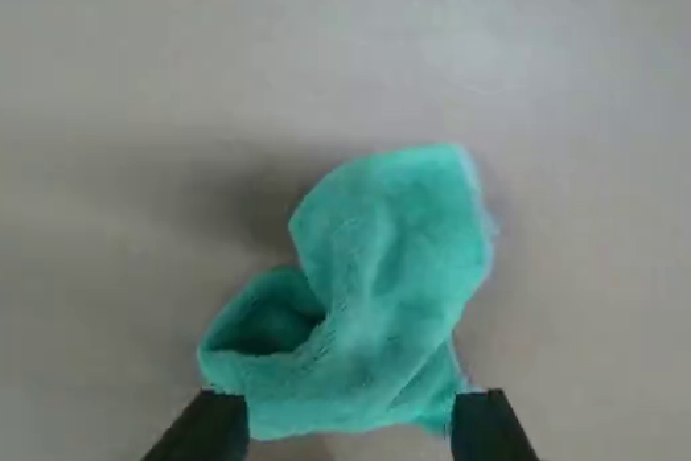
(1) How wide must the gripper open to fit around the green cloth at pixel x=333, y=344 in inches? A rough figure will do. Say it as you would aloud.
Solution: Four inches.
